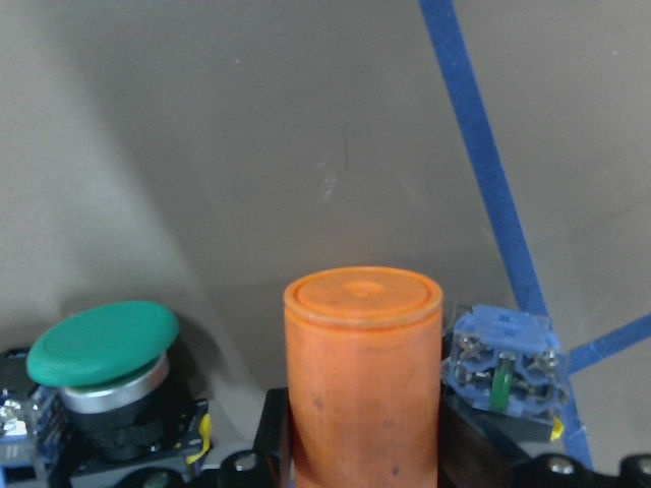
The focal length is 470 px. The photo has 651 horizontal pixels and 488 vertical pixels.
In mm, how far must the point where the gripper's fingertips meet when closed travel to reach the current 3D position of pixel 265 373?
37

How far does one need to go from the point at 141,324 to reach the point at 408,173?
9.4cm

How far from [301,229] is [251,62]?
0.053 m

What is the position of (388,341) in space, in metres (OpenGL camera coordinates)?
(0.015, -0.025, -0.122)

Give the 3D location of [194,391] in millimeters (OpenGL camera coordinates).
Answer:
(-46, -50, -162)

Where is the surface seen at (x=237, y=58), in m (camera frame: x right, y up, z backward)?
(-0.027, 0.055, -0.139)

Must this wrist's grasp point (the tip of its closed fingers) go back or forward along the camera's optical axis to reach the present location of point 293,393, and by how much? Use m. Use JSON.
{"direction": "back", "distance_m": 0.020}

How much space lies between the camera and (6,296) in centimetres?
14.5

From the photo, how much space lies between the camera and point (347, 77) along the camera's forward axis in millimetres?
145

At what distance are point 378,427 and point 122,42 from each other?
0.129m

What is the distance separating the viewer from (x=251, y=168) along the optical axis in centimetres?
14.7

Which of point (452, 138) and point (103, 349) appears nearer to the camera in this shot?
point (103, 349)

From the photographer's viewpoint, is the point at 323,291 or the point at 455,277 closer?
the point at 323,291

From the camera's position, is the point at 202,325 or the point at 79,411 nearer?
the point at 79,411

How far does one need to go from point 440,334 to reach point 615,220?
0.289ft

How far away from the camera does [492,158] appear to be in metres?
0.158

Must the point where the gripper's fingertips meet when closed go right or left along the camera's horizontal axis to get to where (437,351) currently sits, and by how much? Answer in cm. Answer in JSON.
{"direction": "right", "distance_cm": 1.9}

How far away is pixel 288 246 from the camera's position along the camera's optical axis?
155 millimetres

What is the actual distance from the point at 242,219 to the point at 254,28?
5.7cm

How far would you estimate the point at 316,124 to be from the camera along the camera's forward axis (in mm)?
147

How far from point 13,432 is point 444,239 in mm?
137

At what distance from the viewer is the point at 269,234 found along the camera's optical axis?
153 millimetres

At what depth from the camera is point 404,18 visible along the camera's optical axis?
0.144 metres

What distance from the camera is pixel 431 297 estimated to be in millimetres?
134

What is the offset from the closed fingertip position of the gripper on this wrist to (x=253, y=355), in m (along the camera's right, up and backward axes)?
(-0.038, 0.020, -0.002)
